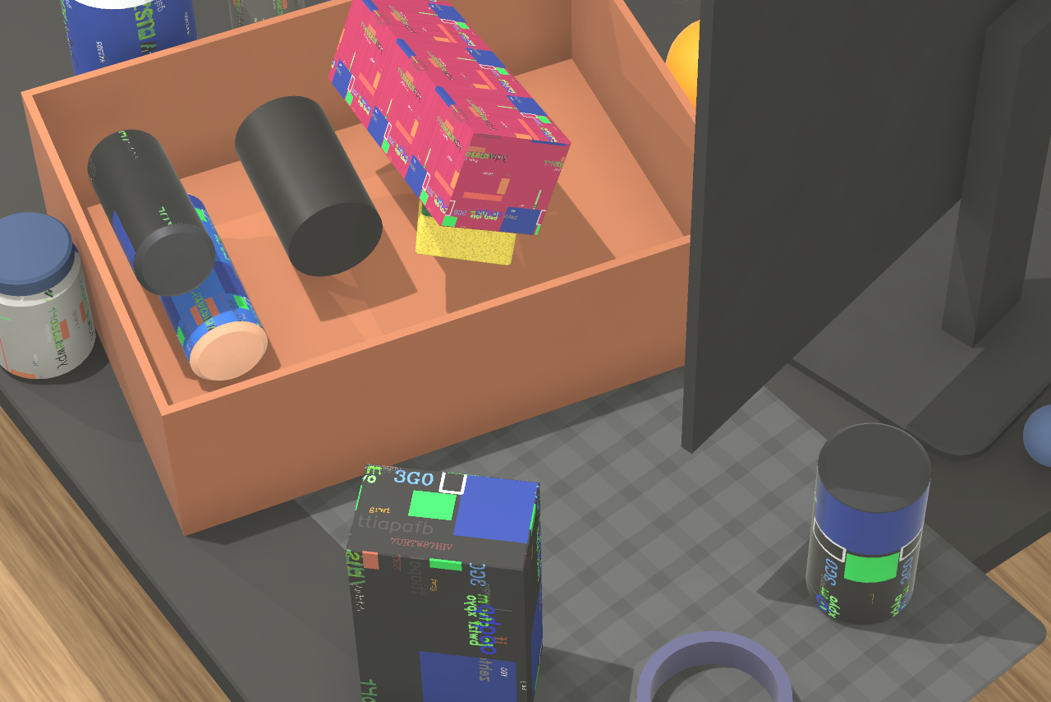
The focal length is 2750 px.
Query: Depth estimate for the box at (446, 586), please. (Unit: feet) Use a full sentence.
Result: The distance between the camera and the box at (446, 586) comes out to 5.0ft.
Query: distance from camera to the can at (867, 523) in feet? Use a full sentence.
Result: Along the camera's viewing axis, the can at (867, 523) is 5.2ft out.
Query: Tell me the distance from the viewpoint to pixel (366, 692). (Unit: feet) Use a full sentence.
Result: From the look of it, pixel (366, 692) is 5.3ft from the camera.
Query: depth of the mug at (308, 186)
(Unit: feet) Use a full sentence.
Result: The mug at (308, 186) is at a depth of 5.8ft.
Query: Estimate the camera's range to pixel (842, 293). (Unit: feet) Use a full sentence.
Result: Pixel (842, 293) appears at a camera distance of 5.4ft.
